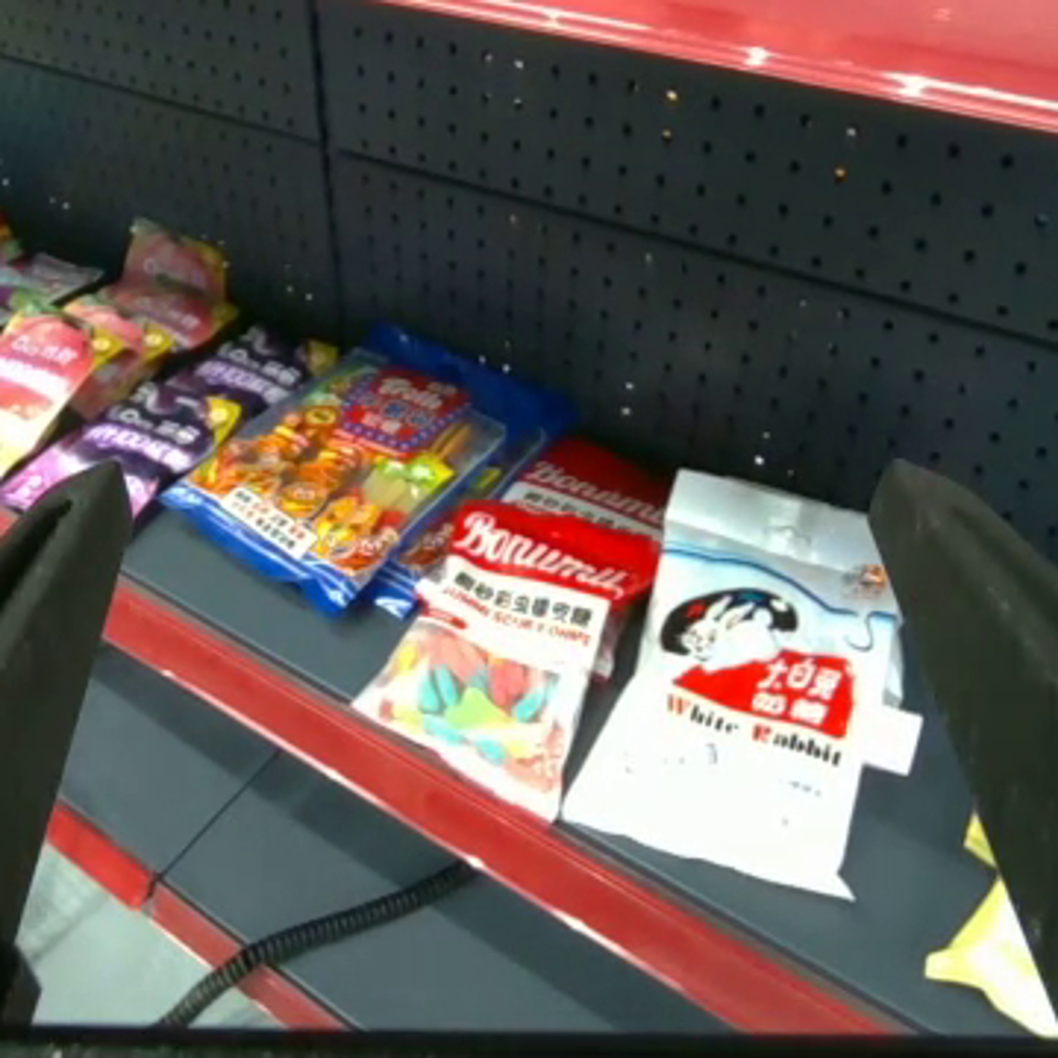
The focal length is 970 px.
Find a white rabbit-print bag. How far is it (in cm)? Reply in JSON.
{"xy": [721, 777], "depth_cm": 47.6}
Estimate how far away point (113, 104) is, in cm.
80.5
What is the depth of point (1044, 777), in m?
0.093
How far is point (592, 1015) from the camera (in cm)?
80.7
